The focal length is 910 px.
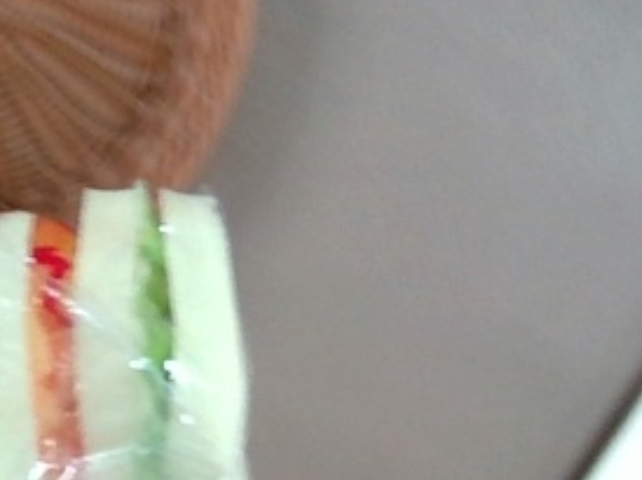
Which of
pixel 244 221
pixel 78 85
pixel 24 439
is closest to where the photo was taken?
pixel 24 439

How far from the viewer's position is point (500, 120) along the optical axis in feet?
1.436

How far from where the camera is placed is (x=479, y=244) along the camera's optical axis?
451 mm

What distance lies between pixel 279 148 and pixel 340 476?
0.579ft

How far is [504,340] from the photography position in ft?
1.511

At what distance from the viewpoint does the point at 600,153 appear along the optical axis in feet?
1.443

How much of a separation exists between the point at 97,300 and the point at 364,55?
296 mm

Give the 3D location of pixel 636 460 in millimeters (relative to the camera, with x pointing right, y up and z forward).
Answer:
(159, -112, 464)

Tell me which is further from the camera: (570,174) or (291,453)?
(291,453)

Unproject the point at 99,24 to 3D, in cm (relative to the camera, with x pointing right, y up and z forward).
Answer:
(-10.0, 9.7, 41.3)

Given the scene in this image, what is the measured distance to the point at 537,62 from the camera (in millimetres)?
432

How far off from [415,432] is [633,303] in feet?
0.410

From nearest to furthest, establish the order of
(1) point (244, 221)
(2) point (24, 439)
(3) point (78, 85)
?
(2) point (24, 439) < (3) point (78, 85) < (1) point (244, 221)

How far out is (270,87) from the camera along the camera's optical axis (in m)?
0.436

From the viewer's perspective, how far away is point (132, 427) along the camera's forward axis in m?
0.142

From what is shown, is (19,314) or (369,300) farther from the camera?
(369,300)

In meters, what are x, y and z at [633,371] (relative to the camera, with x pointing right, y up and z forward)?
(0.155, -0.066, 0.462)

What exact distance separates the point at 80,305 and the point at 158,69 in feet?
0.904

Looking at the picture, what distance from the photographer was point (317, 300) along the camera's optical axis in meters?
0.458

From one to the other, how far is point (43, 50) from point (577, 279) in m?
0.275

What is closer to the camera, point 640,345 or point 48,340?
point 48,340

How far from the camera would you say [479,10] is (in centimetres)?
42.7

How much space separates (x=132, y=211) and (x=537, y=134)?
0.985 ft
